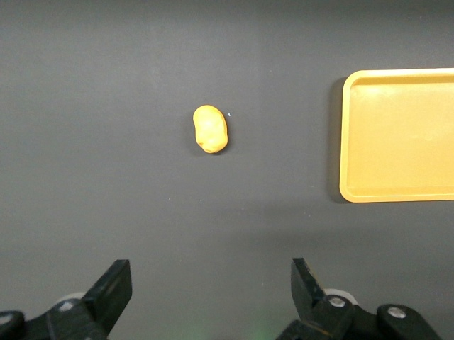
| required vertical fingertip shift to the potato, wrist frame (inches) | up: 4.8 |
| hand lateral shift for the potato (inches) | left: 1.0 |
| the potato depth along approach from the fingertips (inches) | 14.6 |
